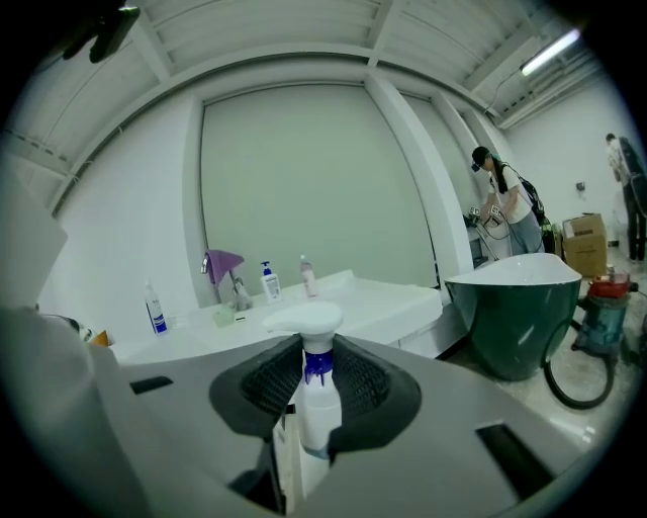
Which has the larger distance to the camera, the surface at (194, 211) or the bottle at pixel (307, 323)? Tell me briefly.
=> That's the surface at (194, 211).
